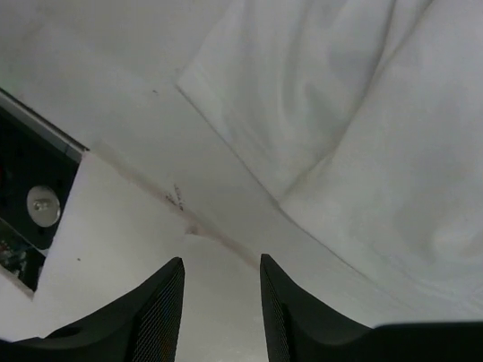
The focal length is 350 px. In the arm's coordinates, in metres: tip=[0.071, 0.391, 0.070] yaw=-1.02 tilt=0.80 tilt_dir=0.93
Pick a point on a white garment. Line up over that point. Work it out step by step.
White garment: pixel (369, 111)
Going straight down, the gripper lands at: (259, 239)
Gap right in the image ≈ 0.056 m
Gap up in the image ≈ 0.066 m
Image right, in the arm's axes = (cos(yaw), sin(yaw)) = (cos(-1.02), sin(-1.02)) = (0.523, -0.852)
Image up, in the arm's axes = (-sin(yaw), cos(yaw)) = (0.852, 0.523)
Move = gap right · image right + gap up · image up = 0.056 · (0.523, -0.852) + 0.066 · (0.852, 0.523) = (0.086, -0.013) m
Target = tip + move = (0.071, 0.391) + (0.086, -0.013) = (0.157, 0.378) m
Distance to move = √(0.086² + (-0.013)²) = 0.087 m
Lined up to begin with (within 0.02 m)? 0.087 ≥ 0.02, so no
